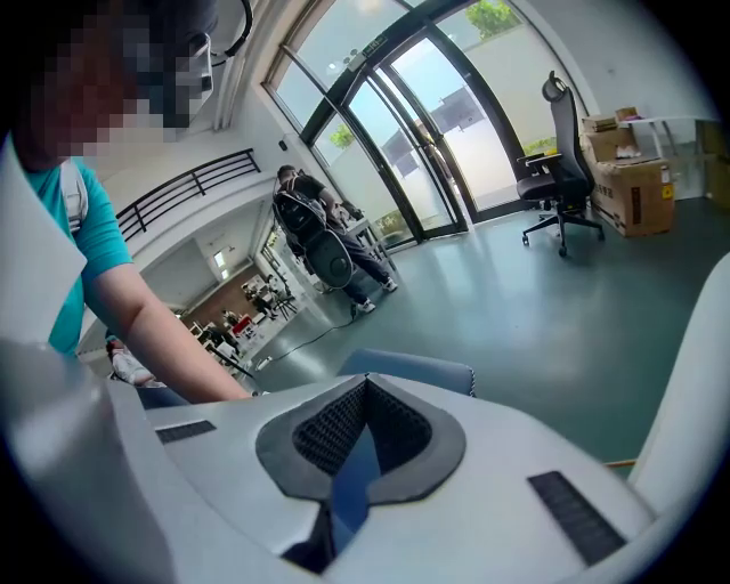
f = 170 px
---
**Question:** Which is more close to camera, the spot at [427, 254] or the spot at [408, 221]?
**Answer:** The spot at [427, 254] is the nearer one.

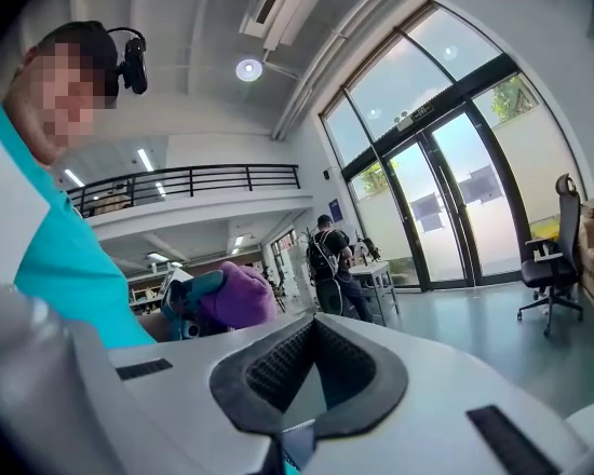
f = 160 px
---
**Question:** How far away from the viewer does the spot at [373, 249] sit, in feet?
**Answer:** 8.9 feet, roughly.

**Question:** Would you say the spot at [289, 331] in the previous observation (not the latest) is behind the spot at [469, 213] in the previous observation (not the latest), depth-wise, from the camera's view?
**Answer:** Yes.

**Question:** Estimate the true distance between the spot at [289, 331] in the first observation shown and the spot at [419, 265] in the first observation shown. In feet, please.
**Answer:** It comes to 8.2 feet.

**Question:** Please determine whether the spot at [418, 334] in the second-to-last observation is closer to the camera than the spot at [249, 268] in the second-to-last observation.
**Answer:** Yes.

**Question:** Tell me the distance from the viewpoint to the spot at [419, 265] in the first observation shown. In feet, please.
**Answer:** Close to 6.8 feet.

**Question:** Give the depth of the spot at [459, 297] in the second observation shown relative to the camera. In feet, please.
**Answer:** Roughly 5.1 feet from the viewpoint.

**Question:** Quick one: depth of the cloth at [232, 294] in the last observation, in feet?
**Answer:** About 0.8 feet from the camera.

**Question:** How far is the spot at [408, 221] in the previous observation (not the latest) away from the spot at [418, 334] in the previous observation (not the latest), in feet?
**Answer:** The distance is about 6.5 feet.

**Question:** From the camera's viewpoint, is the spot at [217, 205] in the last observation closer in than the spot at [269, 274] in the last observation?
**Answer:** Yes.

